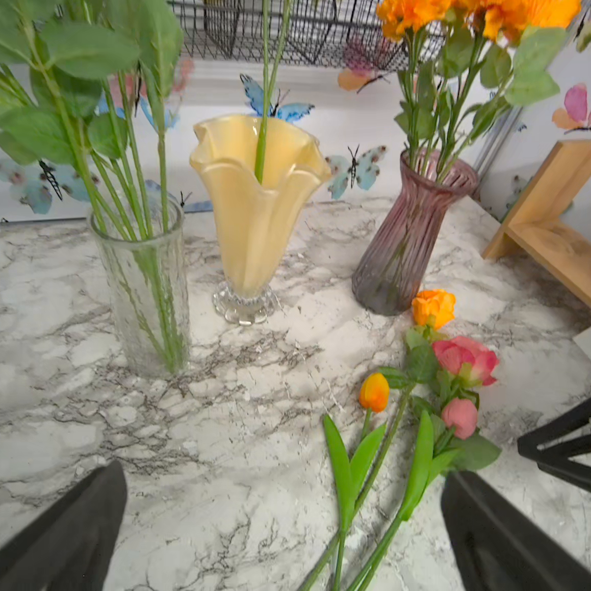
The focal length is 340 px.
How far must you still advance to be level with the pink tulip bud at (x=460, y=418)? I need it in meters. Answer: 0.223 m
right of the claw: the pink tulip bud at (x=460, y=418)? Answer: Yes
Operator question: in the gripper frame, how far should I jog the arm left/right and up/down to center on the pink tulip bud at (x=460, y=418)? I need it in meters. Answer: 0.202 m to the right and 0.208 m down
